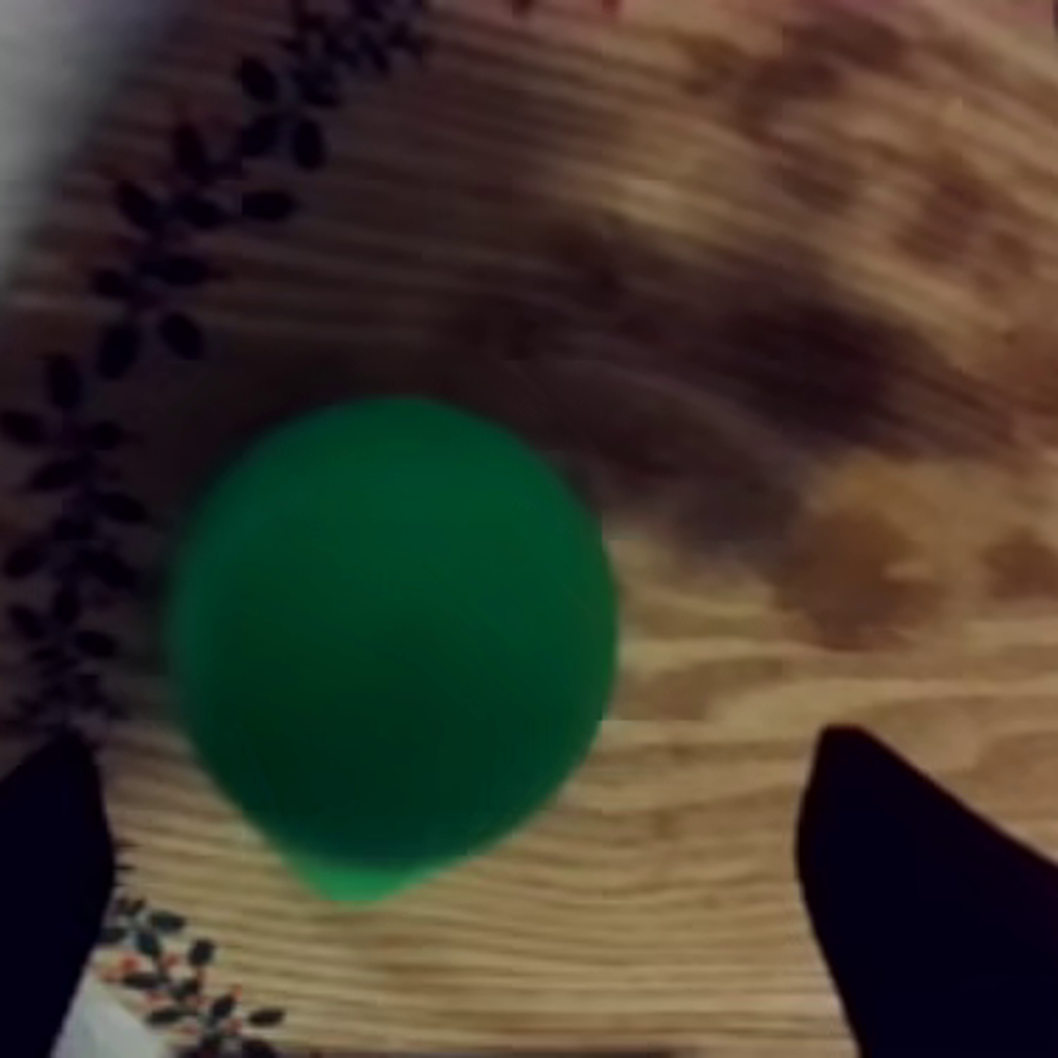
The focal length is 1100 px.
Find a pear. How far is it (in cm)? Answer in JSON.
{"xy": [395, 631], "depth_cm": 12.9}
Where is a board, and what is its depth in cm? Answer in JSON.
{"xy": [932, 370], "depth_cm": 18.1}
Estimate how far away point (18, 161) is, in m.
0.14
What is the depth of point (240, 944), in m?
0.20
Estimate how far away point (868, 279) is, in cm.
17.3
